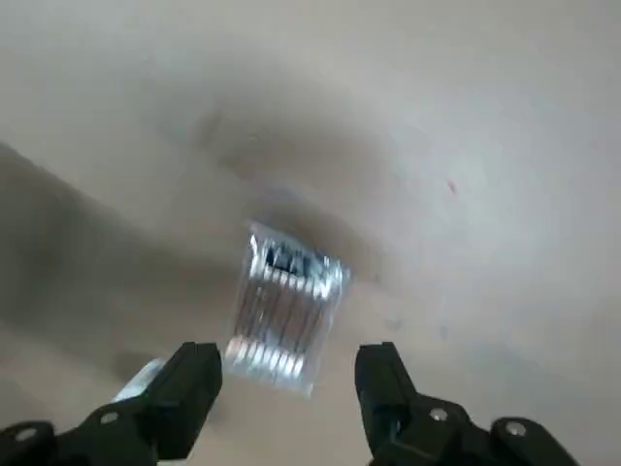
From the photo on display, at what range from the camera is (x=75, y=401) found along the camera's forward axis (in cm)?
32.5

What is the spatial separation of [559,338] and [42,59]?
424 mm

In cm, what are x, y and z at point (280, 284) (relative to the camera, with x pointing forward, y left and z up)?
(28.5, 2.5, -3.6)

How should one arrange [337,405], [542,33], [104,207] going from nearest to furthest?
[542,33]
[104,207]
[337,405]

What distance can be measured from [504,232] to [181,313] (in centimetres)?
24.9

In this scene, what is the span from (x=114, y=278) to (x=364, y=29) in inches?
10.17

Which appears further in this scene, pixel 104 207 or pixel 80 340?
pixel 80 340

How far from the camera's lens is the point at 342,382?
0.30m

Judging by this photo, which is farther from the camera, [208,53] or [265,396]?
[265,396]

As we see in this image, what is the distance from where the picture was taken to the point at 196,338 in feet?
0.99

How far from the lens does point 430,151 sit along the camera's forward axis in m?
0.26

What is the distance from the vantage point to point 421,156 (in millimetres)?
256

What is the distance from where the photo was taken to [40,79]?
26.3cm

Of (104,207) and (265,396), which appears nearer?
(104,207)

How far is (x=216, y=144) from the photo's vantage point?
264mm

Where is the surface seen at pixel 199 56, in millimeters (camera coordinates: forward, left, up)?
(252, 77, 122)

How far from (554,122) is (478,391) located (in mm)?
205

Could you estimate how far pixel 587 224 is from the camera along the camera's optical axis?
257 mm

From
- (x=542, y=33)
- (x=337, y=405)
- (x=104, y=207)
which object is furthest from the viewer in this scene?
(x=337, y=405)

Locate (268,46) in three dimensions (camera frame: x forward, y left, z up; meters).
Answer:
(0.247, 0.030, 0.126)

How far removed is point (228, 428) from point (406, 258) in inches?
8.22

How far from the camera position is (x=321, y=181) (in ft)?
0.87

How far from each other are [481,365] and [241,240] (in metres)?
0.21
